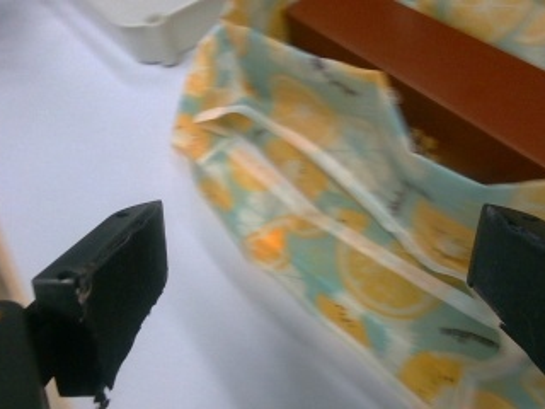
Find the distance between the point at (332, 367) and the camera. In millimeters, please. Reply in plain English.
Depth: 165 mm.
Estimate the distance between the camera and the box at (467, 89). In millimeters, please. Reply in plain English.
Looks like 176 mm.
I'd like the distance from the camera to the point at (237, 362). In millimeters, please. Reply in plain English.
Roughly 171 mm from the viewpoint.
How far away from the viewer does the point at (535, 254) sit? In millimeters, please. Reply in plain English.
The point at (535, 254) sits about 71 mm away.
